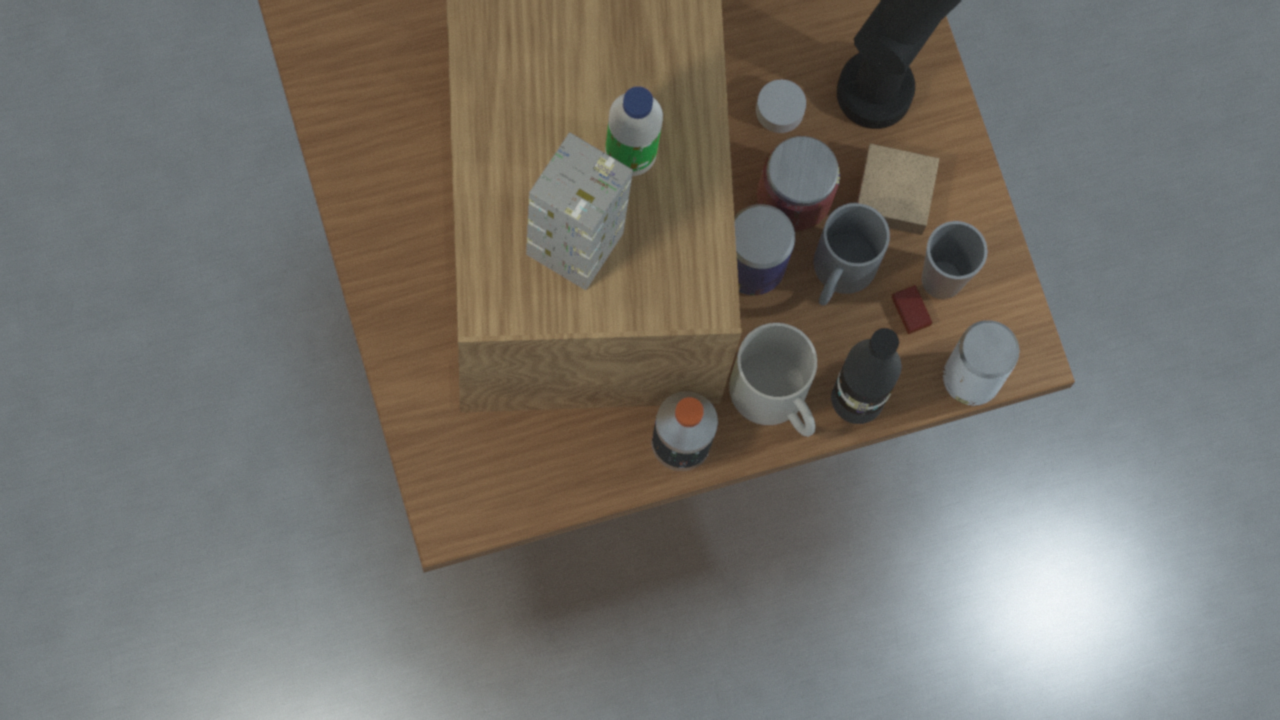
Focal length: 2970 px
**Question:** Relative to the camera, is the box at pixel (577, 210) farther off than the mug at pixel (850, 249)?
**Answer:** No.

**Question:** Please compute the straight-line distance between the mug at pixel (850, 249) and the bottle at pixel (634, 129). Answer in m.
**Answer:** 0.48

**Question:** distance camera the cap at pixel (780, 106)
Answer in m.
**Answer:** 3.38

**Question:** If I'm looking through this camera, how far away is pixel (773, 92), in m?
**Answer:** 3.39

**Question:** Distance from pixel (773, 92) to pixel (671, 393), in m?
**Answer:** 0.38

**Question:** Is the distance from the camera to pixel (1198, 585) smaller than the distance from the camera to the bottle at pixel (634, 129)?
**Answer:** No.

